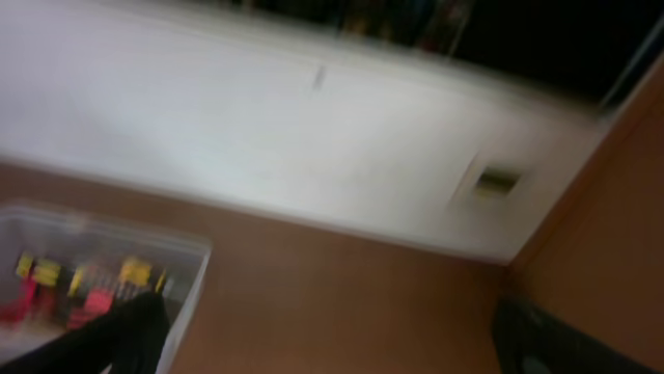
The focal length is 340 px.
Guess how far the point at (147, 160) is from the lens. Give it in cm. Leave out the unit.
72.1

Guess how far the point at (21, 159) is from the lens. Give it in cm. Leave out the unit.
73.2

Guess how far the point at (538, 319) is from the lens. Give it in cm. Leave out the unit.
7.5

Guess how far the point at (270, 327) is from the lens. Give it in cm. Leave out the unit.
55.9

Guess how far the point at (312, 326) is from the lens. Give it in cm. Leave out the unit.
57.9

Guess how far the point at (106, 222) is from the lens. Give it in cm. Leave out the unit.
65.3

